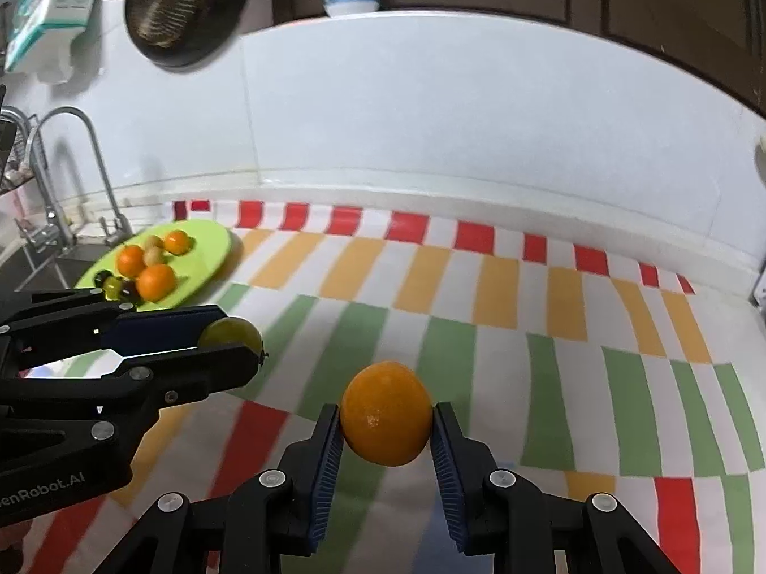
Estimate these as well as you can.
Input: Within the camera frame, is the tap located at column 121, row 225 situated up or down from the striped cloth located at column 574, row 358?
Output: up
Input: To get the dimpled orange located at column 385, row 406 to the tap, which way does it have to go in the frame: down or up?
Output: up
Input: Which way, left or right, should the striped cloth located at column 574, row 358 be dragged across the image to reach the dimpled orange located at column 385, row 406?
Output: left
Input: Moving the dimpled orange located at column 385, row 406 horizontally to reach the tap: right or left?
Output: left
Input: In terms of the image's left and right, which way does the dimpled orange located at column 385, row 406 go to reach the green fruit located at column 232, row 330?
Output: left
